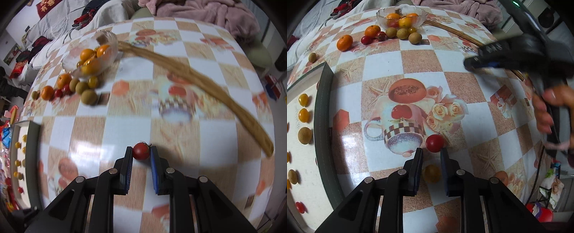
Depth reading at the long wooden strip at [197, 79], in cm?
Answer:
The distance from the camera to the long wooden strip at [197, 79] is 14 cm.
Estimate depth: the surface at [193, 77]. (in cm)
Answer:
In camera coordinates, the surface at [193, 77] has a depth of 14 cm.
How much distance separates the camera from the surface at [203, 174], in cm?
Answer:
From where the picture was taken, the surface at [203, 174] is about 11 cm away.
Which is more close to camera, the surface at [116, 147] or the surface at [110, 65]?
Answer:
Checking the surface at [116, 147] against the surface at [110, 65], the one with less depth is the surface at [116, 147].
